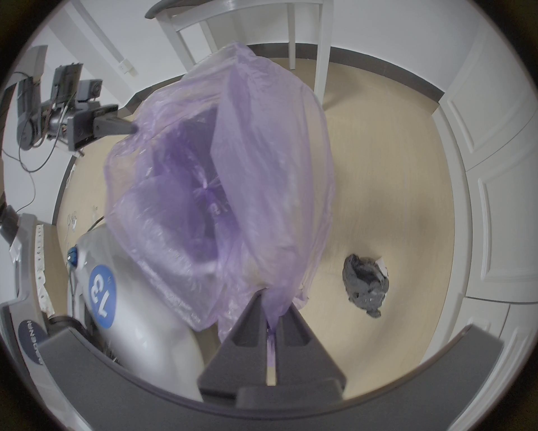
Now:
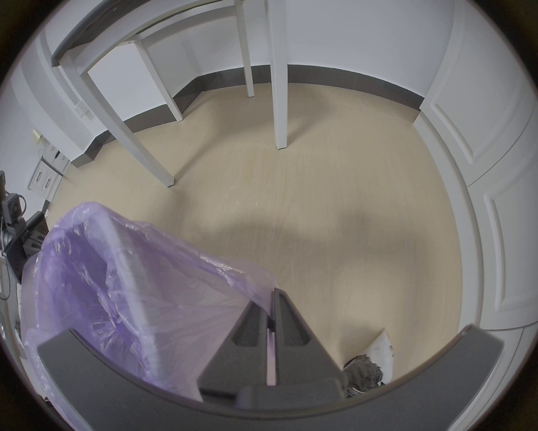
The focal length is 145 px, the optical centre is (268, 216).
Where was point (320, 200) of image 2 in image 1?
[342, 152]
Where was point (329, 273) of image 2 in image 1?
[342, 200]
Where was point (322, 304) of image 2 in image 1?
[336, 221]
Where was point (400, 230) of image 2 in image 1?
[400, 186]
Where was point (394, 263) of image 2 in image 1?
[392, 207]
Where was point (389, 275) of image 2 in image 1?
[388, 215]
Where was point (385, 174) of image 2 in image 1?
[395, 146]
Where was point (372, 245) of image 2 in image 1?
[377, 190]
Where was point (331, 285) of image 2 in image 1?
[343, 209]
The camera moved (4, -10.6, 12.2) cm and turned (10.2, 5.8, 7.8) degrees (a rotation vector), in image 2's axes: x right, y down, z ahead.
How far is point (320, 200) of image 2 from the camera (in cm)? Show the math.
Same point in image 1: (342, 152)
Lens distortion: too large to triangulate
Depth by eye ≈ 30.6 cm
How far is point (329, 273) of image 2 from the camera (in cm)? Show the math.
Same point in image 1: (342, 200)
Lens distortion: too large to triangulate
Depth by eye ≈ 25.1 cm
